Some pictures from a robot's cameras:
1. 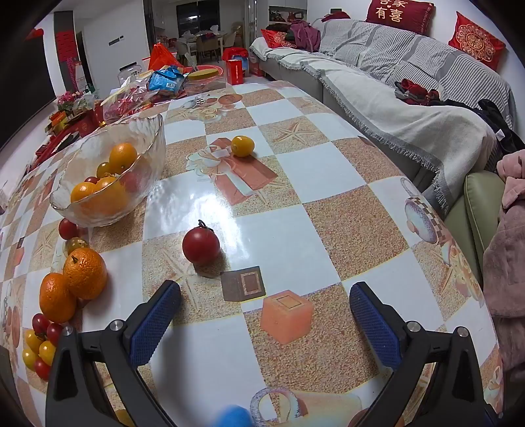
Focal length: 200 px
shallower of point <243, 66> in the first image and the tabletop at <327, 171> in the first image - The tabletop at <327, 171> in the first image.
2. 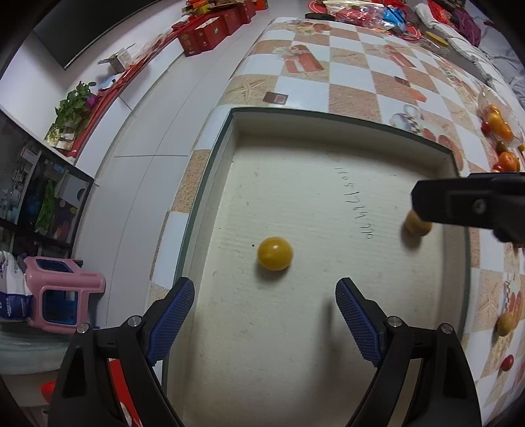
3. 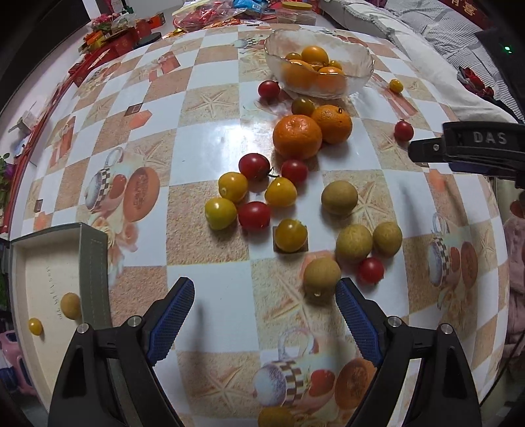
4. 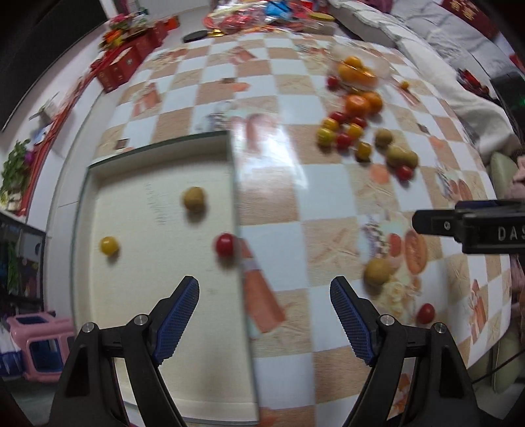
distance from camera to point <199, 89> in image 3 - 191 mm.
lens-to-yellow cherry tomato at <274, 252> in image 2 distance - 127 mm.
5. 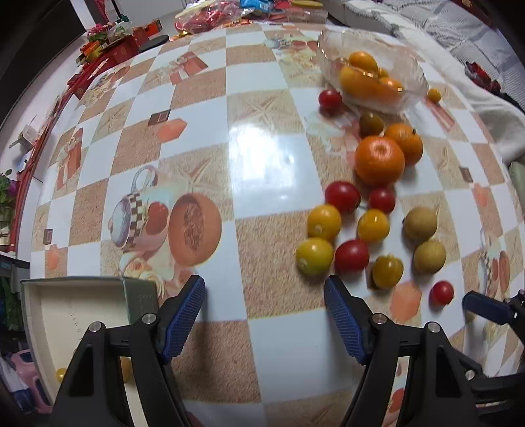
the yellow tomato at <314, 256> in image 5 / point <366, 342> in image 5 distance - 56 mm.
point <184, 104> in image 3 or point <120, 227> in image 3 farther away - Point <184, 104> in image 3.
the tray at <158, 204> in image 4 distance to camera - 205 mm.
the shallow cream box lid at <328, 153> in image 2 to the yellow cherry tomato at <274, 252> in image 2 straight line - 99 mm.
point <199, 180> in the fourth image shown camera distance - 213 mm.
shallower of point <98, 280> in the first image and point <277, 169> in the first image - Point <98, 280> in the first image.
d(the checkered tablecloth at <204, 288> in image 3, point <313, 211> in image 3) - 99 mm.
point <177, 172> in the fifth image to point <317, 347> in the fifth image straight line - 163 mm.
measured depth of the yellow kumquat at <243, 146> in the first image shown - 178 mm.
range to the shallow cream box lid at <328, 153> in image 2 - 162 mm.
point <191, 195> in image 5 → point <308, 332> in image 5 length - 124 mm.
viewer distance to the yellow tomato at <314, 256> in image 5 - 108 mm.
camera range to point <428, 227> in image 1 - 126 mm.
